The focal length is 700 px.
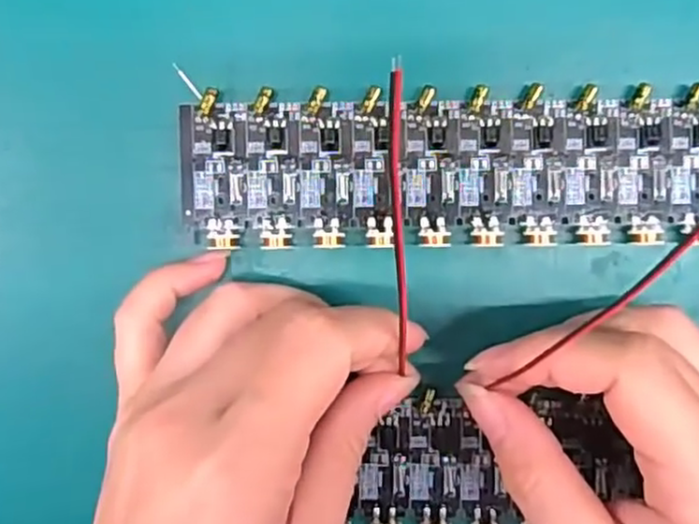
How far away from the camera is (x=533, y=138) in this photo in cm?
20.9

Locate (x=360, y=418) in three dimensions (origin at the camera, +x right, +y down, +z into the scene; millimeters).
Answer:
(3, 43, 194)

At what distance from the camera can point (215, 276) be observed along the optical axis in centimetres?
20.9

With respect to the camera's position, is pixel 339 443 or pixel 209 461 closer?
pixel 209 461

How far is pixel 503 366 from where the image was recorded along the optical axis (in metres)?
0.182

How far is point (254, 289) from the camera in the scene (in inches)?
7.71

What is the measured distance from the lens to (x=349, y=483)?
19.1 centimetres

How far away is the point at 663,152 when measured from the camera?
209 millimetres

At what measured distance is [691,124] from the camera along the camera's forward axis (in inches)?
8.19

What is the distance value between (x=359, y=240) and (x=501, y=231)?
1.67 inches

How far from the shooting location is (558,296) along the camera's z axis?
0.714ft

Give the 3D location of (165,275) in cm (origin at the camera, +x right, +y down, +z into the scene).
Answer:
(-5.2, 0.4, 20.1)

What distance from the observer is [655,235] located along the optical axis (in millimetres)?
209

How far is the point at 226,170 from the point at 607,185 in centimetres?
11.4

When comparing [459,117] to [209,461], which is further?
[459,117]

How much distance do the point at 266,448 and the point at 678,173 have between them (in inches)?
5.69

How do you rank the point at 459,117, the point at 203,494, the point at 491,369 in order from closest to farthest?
the point at 203,494, the point at 491,369, the point at 459,117

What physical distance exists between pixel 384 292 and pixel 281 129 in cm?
5.8

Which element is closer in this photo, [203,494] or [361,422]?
[203,494]

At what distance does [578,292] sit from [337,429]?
3.41 inches

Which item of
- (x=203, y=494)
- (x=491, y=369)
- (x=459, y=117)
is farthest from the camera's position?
(x=459, y=117)

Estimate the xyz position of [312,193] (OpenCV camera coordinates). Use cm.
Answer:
(-1.1, -2.1, 21.0)
